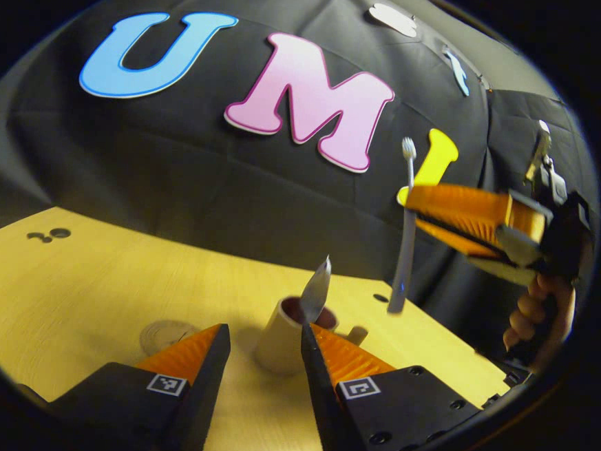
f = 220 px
| wooden desktop pixel | 105,286 |
| the spot at 246,205 depth | 19.3 inches |
